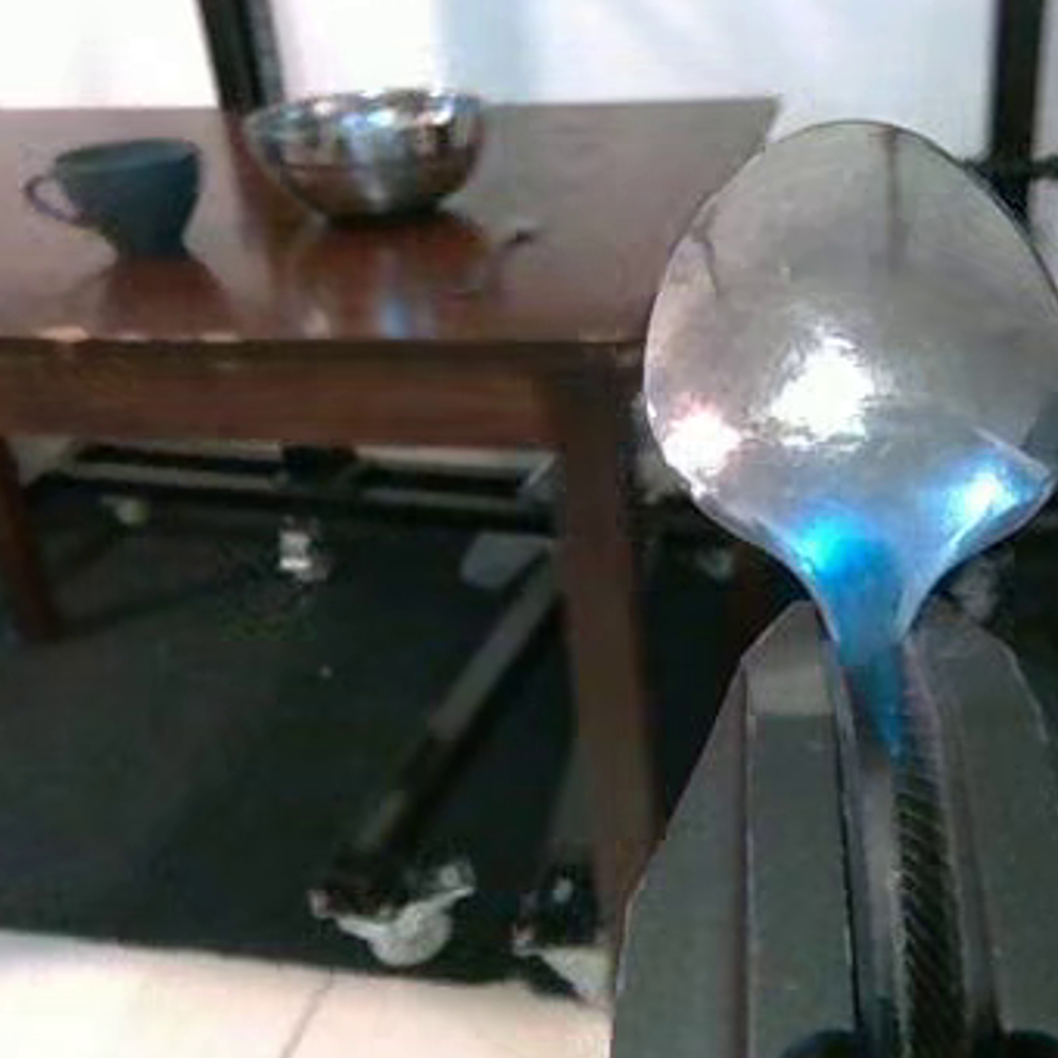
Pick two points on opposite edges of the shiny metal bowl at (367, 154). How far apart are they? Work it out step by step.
True size: about 14.2 cm
Edge pixels: (263, 163), (480, 145)
Apparent size = sqrt((480 - 263)^2 + (163 - 145)^2) = 218 px
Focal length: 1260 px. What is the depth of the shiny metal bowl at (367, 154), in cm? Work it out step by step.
Depth = focal length * true size / apparent size = 1260 * 14.2 / 218 = 82.1 cm
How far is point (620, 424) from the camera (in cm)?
65.9
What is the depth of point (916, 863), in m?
0.078
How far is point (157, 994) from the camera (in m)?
1.069
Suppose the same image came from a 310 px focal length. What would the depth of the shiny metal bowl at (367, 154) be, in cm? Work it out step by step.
Depth = focal length * true size / apparent size = 310 * 14.2 / 218 = 20.2 cm
